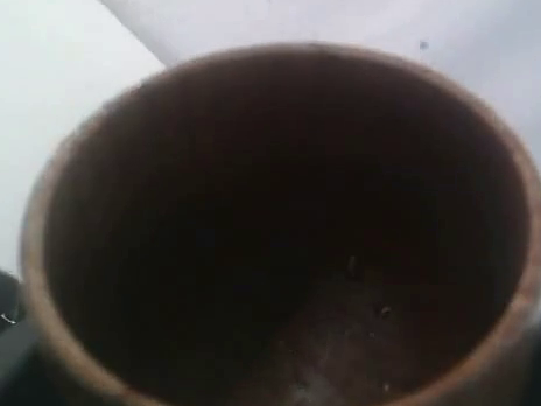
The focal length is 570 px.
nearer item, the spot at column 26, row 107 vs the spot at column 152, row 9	spot at column 26, row 107
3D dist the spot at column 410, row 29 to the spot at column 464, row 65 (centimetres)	7.0
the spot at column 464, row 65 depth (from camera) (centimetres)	54.0
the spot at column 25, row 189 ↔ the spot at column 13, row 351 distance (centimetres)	56.1
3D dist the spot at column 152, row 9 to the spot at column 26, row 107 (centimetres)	26.8
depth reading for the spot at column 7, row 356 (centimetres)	8.4
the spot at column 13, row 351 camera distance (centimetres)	8.5
